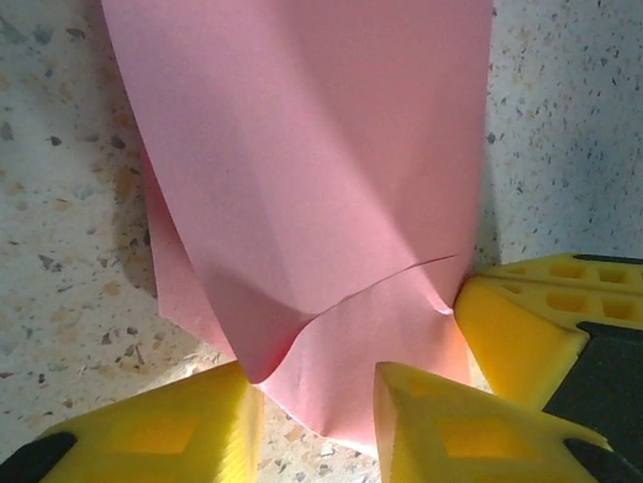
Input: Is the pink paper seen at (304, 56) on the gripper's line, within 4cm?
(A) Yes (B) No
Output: B
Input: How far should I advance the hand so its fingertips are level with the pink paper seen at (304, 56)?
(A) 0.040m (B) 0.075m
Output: A
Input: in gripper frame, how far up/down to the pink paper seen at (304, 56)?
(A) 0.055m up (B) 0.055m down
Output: A
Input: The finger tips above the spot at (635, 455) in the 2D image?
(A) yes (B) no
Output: A
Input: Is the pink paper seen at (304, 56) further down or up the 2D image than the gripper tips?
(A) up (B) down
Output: A
